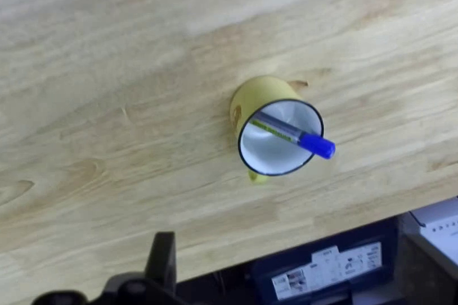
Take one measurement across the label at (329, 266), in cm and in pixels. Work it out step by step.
True size ≈ 29.4 cm
Edge pixels: (273, 285), (380, 249)
Apparent size = √((380 − 273)² + (285 − 249)²) = 113 px
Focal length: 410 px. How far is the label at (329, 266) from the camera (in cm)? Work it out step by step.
Distance from the camera = focal length × true size ÷ apparent size = 410 × 29.4 ÷ 113 = 106.7 cm
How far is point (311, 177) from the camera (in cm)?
60.5
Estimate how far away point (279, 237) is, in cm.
66.9
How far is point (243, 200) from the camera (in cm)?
61.0
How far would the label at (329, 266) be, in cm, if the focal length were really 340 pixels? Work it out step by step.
Distance from the camera = focal length × true size ÷ apparent size = 340 × 29.4 ÷ 113 = 88.5 cm
